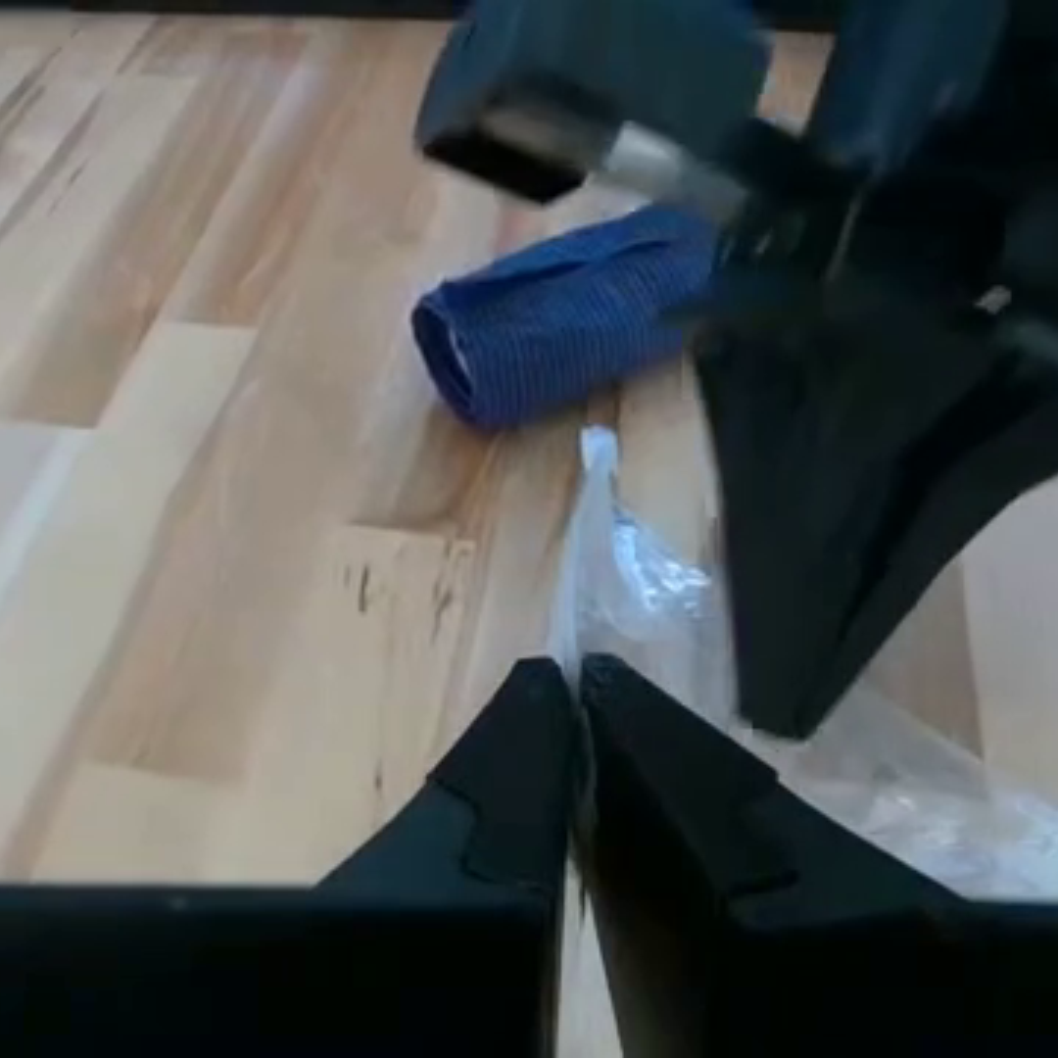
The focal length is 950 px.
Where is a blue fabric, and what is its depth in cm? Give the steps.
Pixel: (542, 327)
Endpoints: (547, 243), (603, 382)
Span in the image = sqrt((603 - 547)^2 + (382 - 243)^2) = 150 px
True span ≈ 4.4 cm
Distance from the camera = focal length * true span / span in the image = 950 * 4.4 / 150 = 27.9 cm
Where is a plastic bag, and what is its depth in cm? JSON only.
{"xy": [880, 774], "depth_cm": 22.3}
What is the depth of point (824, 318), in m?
0.15
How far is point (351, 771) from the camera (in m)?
0.23
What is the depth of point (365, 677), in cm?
25.0
